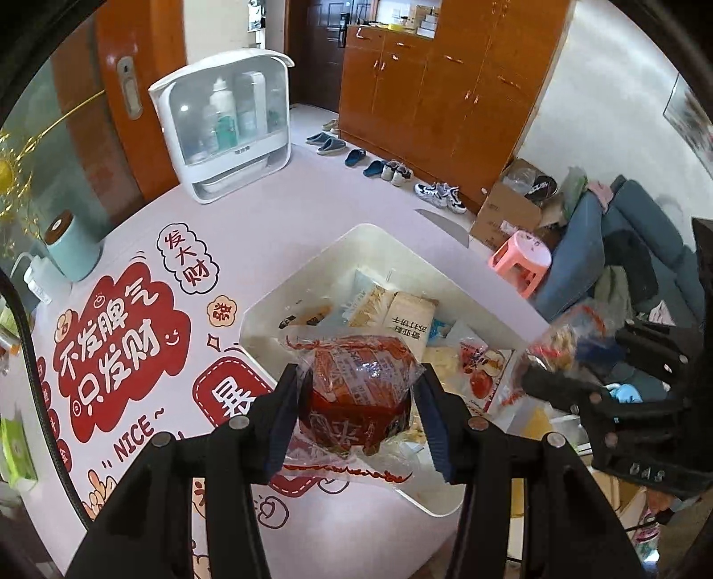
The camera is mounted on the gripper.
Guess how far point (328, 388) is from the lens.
9.3 cm
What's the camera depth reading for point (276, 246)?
45.6 cm
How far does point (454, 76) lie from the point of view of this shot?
112.2 cm
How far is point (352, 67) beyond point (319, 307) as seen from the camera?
111.7 cm
